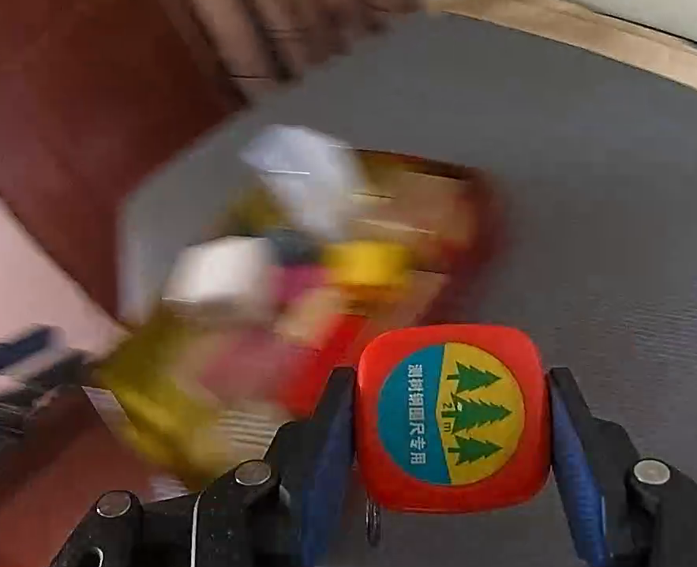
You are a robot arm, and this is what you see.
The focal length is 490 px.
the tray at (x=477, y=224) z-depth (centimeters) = 25.9
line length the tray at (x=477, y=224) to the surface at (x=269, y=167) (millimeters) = 130
